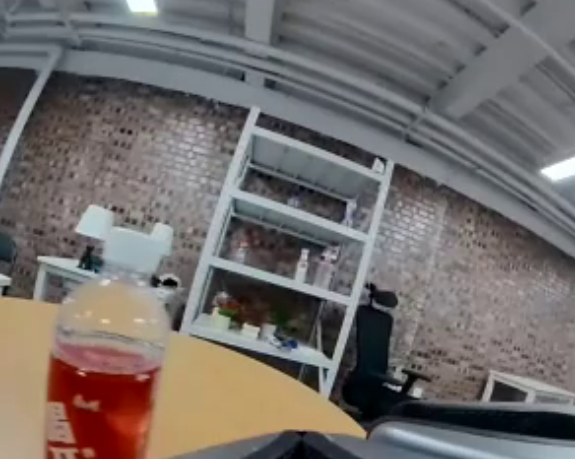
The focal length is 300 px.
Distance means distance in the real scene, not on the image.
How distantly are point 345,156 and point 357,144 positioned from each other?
0.530 ft

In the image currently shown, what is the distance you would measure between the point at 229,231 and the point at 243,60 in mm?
1353

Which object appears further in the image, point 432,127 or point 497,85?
point 432,127

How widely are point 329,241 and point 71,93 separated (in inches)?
106.54

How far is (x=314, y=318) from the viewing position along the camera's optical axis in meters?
2.332

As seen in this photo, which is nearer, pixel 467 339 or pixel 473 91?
pixel 473 91

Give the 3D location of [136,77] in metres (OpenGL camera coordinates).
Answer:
(-1.346, 1.413, -2.479)

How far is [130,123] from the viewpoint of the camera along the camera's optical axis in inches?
94.59

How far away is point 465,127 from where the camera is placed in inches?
105.50

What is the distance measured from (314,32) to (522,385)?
3468 mm

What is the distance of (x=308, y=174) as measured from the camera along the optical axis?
230.0 centimetres

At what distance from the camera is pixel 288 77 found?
2.358 metres

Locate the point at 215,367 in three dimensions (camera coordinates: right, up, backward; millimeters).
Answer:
(-173, -321, -640)

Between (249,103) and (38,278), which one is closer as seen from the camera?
(38,278)

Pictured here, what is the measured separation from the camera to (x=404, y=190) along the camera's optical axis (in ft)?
8.662

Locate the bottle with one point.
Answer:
(105, 385)

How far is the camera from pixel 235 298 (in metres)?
2.267

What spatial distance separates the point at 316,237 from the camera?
2.372 m
